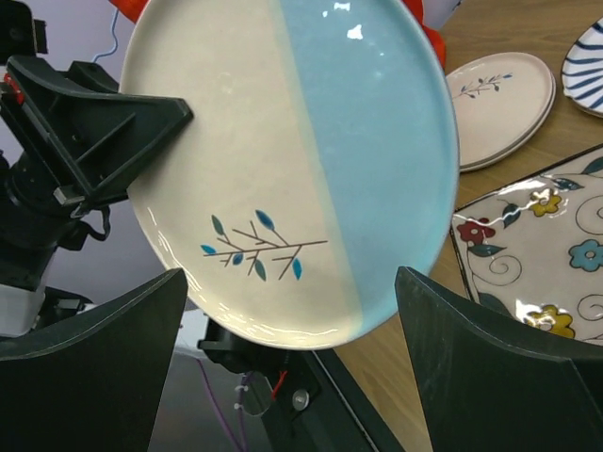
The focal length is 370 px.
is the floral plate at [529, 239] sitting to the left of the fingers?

No.

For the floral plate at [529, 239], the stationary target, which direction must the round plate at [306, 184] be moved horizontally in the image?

Right.

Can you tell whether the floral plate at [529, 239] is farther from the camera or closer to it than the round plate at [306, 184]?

Farther.

